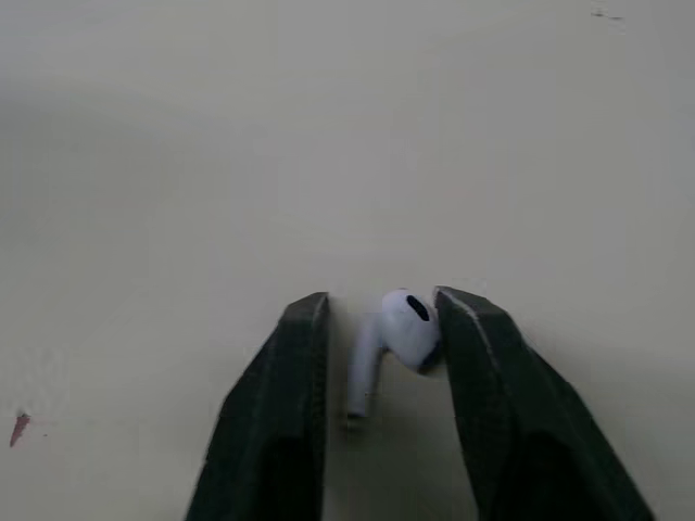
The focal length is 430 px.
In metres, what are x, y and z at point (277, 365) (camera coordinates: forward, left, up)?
(0.068, 0.012, -0.017)

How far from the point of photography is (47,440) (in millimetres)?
91

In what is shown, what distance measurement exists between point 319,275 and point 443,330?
0.033 meters

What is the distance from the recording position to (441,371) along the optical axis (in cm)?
9.3

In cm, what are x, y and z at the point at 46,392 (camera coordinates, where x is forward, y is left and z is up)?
(9.6, 6.9, -3.0)

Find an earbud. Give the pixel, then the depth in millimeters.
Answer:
(397,332), 93 millimeters

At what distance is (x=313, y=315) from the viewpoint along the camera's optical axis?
0.079 m

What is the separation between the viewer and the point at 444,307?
0.089 meters

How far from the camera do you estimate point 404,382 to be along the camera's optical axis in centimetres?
9.3

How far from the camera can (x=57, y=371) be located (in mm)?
98

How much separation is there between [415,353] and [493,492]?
32 mm

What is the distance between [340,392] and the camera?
91mm

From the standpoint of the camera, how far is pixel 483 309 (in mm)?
80
